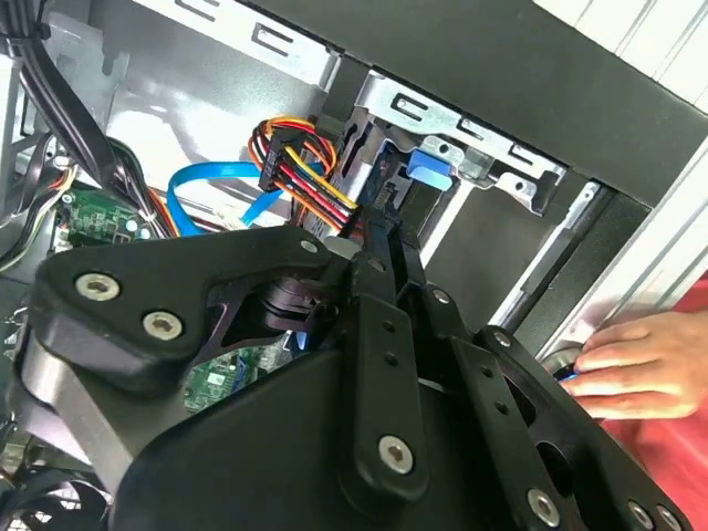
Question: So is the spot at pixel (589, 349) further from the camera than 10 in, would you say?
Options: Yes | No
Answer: Yes

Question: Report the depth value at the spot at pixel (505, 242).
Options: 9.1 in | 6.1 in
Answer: 9.1 in

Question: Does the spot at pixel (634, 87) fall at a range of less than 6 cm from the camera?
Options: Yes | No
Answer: No

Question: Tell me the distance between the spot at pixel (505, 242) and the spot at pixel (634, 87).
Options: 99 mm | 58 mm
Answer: 99 mm

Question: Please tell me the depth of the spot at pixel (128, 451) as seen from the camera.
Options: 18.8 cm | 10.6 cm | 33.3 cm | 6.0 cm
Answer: 6.0 cm

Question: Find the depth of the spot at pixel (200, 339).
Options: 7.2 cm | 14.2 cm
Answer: 7.2 cm

